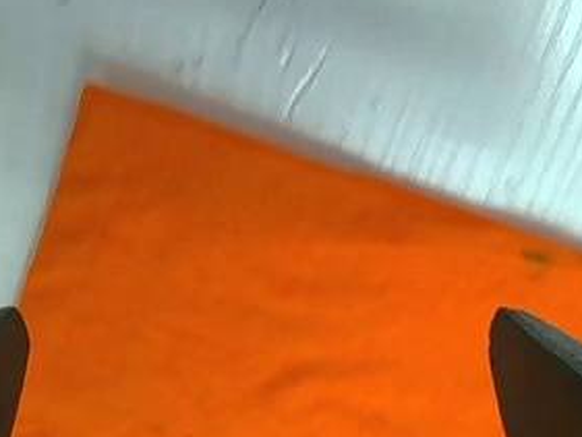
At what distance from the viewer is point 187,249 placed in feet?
0.655

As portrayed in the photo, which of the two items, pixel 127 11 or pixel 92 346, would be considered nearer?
pixel 127 11

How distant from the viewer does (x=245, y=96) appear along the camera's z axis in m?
0.180

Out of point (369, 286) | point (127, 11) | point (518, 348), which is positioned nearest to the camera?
point (518, 348)

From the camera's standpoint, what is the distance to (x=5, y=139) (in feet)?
0.629

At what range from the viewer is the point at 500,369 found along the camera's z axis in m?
0.150

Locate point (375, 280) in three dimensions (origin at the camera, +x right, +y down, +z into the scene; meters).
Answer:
(0.020, 0.015, 0.199)

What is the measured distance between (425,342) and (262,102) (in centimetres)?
7.4

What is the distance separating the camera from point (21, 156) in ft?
0.635

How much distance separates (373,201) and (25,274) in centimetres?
9.2

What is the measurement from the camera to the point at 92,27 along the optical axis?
6.92 inches

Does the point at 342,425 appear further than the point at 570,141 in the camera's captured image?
Yes

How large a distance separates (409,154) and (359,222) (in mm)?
20

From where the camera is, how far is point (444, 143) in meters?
0.181

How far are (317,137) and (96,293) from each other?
7.2cm

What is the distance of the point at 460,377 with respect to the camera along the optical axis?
0.211 meters

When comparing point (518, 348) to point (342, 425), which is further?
point (342, 425)

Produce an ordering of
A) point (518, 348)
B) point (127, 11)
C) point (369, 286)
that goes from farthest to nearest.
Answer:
point (369, 286) → point (127, 11) → point (518, 348)

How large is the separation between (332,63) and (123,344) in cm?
9.4

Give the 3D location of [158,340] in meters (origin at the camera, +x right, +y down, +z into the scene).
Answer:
(-0.035, 0.032, 0.214)

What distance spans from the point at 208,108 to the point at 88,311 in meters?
0.066

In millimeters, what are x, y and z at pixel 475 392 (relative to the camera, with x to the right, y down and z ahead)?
(48, 44, 213)

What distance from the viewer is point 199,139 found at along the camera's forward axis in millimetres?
186
